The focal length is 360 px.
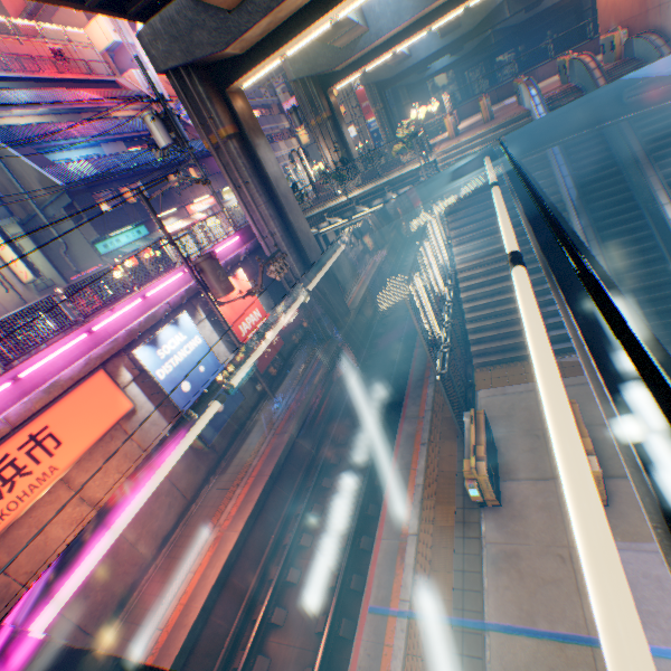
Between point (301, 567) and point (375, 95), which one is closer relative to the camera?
point (301, 567)

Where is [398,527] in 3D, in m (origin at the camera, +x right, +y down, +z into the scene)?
(1.54, 4.67, 8.79)

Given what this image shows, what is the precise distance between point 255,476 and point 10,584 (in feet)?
21.3

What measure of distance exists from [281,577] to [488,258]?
1255 cm

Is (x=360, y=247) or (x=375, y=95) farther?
(x=375, y=95)

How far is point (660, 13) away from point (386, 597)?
20455mm

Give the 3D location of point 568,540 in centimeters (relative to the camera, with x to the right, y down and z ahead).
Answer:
(451, 396, 700)

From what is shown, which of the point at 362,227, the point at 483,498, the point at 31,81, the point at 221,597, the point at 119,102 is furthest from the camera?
the point at 119,102

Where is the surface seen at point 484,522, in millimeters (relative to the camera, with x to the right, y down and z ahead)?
(3290, 4121, 7957)

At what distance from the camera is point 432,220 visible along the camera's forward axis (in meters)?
13.1

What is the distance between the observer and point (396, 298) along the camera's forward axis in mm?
23760

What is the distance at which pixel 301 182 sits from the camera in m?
50.4

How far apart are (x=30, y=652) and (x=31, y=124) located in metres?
35.0

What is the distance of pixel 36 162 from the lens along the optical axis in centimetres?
2101

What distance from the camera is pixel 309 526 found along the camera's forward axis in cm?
1150

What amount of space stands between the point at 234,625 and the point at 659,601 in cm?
934

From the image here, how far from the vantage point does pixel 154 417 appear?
1224cm

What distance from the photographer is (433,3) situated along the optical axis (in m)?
21.1

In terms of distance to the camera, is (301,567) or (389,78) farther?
(389,78)

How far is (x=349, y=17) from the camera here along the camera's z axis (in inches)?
748

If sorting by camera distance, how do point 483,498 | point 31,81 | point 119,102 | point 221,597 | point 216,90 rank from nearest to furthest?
point 483,498 → point 221,597 → point 216,90 → point 31,81 → point 119,102

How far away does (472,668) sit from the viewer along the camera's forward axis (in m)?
6.10

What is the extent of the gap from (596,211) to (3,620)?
16.2 metres
